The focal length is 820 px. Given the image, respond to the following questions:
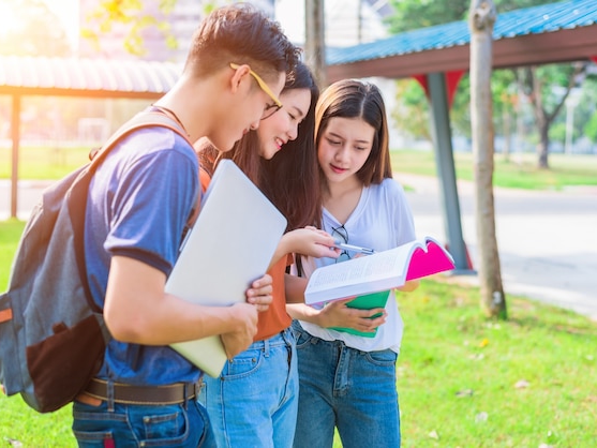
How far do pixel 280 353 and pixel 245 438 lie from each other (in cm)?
24

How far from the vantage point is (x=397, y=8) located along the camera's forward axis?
2994 cm

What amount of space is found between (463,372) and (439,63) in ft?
13.0

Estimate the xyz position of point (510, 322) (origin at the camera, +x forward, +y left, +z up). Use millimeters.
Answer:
(6597, -1708, -789)

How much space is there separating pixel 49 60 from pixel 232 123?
39.6 ft

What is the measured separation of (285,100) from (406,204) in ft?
1.85

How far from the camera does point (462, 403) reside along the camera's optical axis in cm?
468

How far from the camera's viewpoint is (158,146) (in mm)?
1431

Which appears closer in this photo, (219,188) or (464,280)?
(219,188)

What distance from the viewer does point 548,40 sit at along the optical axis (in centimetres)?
675

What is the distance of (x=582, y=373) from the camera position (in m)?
5.28

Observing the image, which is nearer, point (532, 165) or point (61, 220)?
point (61, 220)

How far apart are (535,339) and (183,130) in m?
4.97

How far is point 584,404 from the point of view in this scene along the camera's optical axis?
15.5ft

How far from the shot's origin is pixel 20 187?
63.7 ft

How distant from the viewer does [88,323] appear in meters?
1.49

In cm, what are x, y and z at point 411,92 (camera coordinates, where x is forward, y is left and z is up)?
(3047, -418, 488)

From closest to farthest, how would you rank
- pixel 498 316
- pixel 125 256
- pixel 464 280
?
pixel 125 256 → pixel 498 316 → pixel 464 280

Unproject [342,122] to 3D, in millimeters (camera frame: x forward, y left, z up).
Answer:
(2544, -136, 314)

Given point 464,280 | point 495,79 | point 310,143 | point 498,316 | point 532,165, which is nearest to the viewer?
point 310,143

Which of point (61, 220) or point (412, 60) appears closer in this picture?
point (61, 220)

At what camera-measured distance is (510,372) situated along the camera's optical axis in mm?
5260

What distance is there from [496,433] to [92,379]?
10.4 ft
